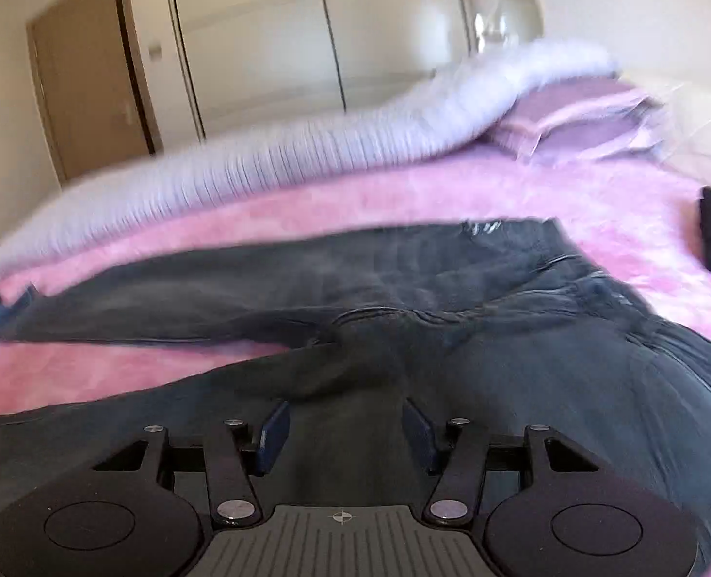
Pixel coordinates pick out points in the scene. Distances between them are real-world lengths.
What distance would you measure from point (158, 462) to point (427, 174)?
0.721m

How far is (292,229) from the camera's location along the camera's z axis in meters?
0.540

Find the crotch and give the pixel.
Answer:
[343, 322]

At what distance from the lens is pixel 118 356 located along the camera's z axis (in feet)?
0.998

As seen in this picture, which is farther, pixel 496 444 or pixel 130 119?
pixel 130 119

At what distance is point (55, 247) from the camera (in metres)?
0.743

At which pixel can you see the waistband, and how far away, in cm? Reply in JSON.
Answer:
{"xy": [586, 284], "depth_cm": 25.8}

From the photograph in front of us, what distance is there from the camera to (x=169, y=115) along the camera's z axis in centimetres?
182.6

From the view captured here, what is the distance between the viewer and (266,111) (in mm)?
1928

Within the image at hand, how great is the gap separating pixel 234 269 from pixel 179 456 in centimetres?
34.9

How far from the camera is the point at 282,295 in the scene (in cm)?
32.2

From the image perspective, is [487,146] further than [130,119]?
No

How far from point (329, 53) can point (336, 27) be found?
0.587 feet

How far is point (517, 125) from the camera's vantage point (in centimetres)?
71.7

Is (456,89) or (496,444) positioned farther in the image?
(456,89)

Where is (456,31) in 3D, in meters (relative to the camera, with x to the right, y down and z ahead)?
(0.640, -1.614, 1.781)

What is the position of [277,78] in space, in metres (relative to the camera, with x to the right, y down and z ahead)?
(-0.440, -1.244, 1.837)

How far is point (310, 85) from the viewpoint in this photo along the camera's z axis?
1.887m

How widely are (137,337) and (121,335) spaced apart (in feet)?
0.103
